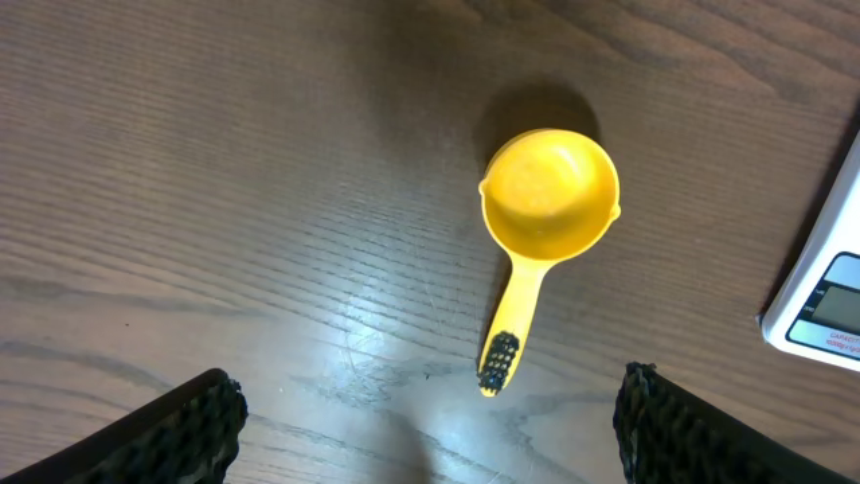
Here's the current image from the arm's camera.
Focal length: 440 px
[request] If every pixel's x were replaced by width minus x, which side would the display at (837, 311) land on, left or right?
[reply] left
[request] If I put my fingers on the left side of the display at (837, 311), from the camera's view, are they between the display at (837, 311) and the bright yellow scoop at (547, 188)?
[reply] yes
